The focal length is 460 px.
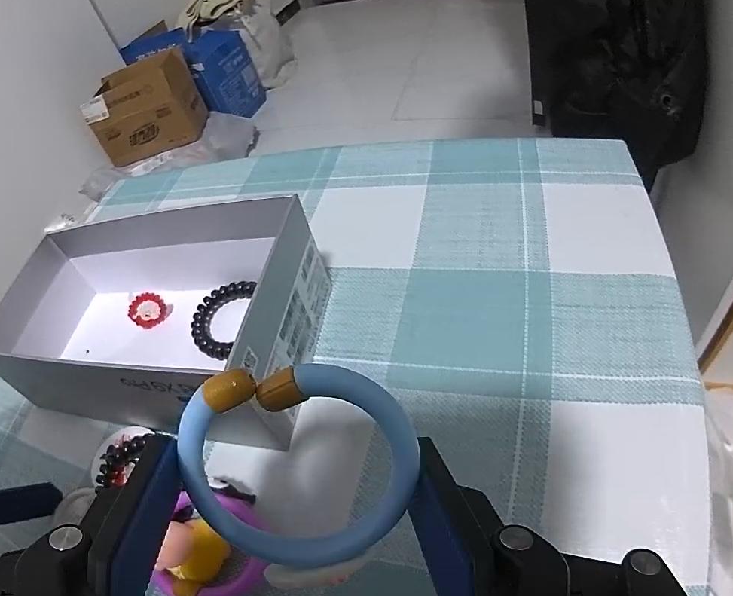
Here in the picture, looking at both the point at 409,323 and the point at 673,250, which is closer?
the point at 409,323

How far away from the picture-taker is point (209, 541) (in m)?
0.148

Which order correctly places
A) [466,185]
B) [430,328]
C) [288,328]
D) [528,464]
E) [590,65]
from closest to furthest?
[528,464] → [288,328] → [430,328] → [466,185] → [590,65]

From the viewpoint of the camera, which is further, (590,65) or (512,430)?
(590,65)

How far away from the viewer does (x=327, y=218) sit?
28.8cm

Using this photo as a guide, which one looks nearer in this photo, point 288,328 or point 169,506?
point 169,506

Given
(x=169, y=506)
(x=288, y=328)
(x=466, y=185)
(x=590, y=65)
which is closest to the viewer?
(x=169, y=506)

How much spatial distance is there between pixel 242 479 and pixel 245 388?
0.099 meters

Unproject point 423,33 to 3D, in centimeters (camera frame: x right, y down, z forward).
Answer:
(25.6, -101.9, 158.6)

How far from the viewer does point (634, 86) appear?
1.113 feet

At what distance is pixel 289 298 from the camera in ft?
0.637

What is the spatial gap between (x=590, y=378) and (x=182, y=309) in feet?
0.725

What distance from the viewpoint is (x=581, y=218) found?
242 millimetres

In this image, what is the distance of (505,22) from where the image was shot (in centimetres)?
155.7

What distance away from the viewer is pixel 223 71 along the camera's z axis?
1.192m

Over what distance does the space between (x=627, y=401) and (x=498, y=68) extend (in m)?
1.375

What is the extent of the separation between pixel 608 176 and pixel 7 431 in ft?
1.362

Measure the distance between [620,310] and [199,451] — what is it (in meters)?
0.192

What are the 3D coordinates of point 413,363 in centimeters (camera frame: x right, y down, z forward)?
(2.2, 2.9, 20.7)

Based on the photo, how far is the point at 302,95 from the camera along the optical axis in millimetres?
1395

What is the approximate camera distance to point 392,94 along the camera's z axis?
4.193 ft

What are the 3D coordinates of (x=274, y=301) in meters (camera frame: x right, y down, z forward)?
(-0.036, 0.001, 0.179)

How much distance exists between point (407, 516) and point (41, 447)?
210 millimetres
